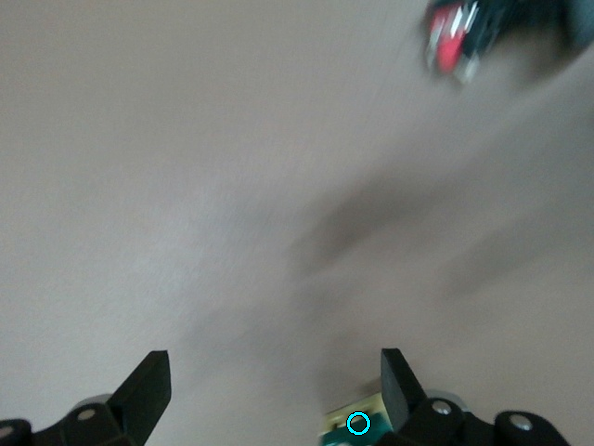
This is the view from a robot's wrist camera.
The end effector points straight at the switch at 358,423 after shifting 1.8 inches to the right and 2.4 inches down.
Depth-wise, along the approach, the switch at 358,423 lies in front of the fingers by 1.5 inches.
